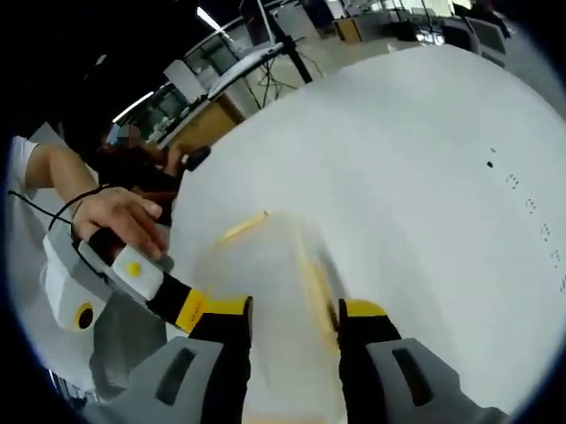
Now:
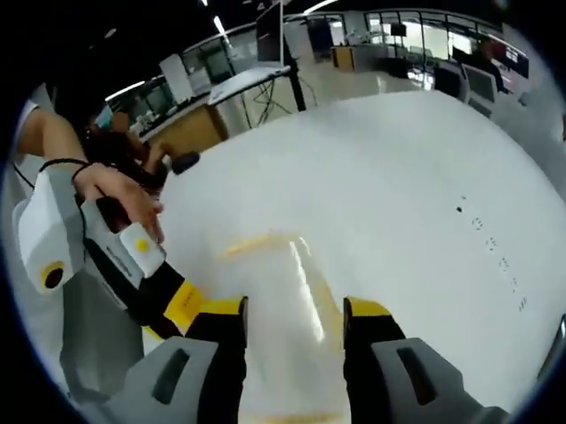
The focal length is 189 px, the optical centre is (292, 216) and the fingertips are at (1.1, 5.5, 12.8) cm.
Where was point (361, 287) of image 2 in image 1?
[372, 262]
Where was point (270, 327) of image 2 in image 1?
[274, 316]
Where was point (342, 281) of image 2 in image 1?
[349, 258]
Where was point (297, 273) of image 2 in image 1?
[300, 253]
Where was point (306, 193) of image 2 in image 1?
[310, 166]
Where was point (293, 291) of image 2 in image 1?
[296, 274]
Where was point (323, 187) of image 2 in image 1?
[328, 157]
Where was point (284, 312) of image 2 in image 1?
[288, 299]
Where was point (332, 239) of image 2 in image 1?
[338, 210]
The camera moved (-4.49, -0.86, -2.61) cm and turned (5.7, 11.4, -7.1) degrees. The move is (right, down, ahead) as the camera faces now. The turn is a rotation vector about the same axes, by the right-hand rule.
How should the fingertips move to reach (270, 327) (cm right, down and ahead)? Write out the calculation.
In image 1: (274, 316)
Lens distortion: noticeable, but triangulation still works here
With the camera's turn undone = (274, 316) rotated by (-5.7, -11.4, 7.1) degrees = (217, 341)
Parallax in x = 217 - 270 = -53 px
Pixels from centre = 217 - 292 = -75 px
Depth = (focal length × move right - pixels from centre × move ahead) / parallax = (189 × (-4.49) - (-75) × (-2.61)) / (-53) = (-848.61 - 195.75) / (-53) = -1044.36 / (-53) = 19.7 cm
Right of the camera ≈ -2.6 cm
Down from the camera ≈ 13.3 cm
Offset = (right, down, depth) - fingertips = (-2.6, 13.3, 19.7) - (1.1, 5.5, 12.8) = (-3.7, 7.8, 6.9) cm
Between the fingers? no
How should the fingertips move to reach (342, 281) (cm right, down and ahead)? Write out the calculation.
In image 1: (349, 258)
Lens distortion: small
With the camera's turn undone = (349, 258) rotated by (-5.7, -11.4, 7.1) degrees = (304, 281)
Parallax in x = 304 - 342 = -38 px
Pixels from centre = 304 - 292 = 12 px
Depth = (focal length × move right - pixels from centre × move ahead) / parallax = (189 × (-4.49) - 12 × (-2.61)) / (-38) = (-848.61 - (-31.32)) / (-38) = -817.29 / (-38) = 21.5 cm
Right of the camera ≈ 6.1 cm
Down from the camera ≈ 7.9 cm
Offset = (right, down, depth) - fingertips = (6.1, 7.9, 21.5) - (1.1, 5.5, 12.8) = (5.0, 2.4, 8.7) cm
Between the fingers? no
